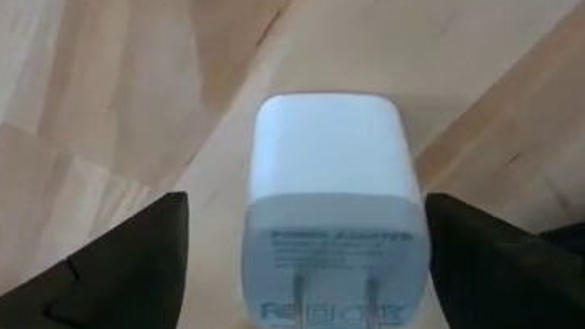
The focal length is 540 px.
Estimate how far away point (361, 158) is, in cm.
9.7
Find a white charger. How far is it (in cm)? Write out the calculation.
Location: (328, 217)
Opposite edges: (244, 240), (429, 240)
Apparent size = 429 - 244 = 185 px
Physical size ≈ 3.0 cm
Distance from the camera = focal length * physical size / apparent size = 540 * 3.0 / 185 = 8.8 cm
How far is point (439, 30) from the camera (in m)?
0.11
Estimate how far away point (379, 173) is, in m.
0.09
